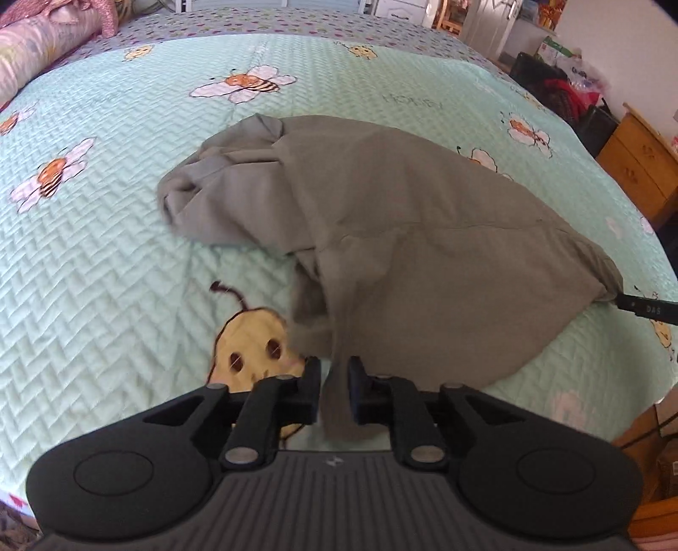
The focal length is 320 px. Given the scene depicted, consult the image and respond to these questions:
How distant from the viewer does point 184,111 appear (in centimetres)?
35.2

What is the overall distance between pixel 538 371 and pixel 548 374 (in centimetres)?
1.5

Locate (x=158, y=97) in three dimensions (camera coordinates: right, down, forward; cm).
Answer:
(-27.6, -29.9, 37.4)

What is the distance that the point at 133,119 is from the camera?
0.335 metres

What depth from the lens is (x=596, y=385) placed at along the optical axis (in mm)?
223

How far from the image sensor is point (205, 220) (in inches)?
8.78

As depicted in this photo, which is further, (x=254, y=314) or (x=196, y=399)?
(x=254, y=314)

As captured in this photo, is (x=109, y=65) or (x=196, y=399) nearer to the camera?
(x=196, y=399)

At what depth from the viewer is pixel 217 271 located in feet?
0.739

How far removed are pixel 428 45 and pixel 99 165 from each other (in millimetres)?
1113

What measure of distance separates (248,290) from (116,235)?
0.142 meters

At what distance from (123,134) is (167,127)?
0.069 metres

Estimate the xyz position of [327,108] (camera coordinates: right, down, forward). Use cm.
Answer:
(-0.8, -25.2, 39.5)

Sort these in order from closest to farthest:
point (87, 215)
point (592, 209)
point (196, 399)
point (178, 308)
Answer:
point (196, 399), point (178, 308), point (87, 215), point (592, 209)

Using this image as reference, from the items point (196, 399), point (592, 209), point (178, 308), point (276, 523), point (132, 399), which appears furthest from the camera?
point (592, 209)

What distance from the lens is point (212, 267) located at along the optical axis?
22.7cm

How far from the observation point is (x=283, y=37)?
618 mm

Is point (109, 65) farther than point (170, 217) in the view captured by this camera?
Yes

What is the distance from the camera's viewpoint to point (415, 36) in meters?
0.931

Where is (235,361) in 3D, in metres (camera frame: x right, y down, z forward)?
(-0.062, 0.048, 0.191)

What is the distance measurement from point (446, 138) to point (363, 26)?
0.877 meters

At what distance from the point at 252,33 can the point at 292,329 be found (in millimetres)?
886

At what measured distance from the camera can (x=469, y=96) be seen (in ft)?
1.858
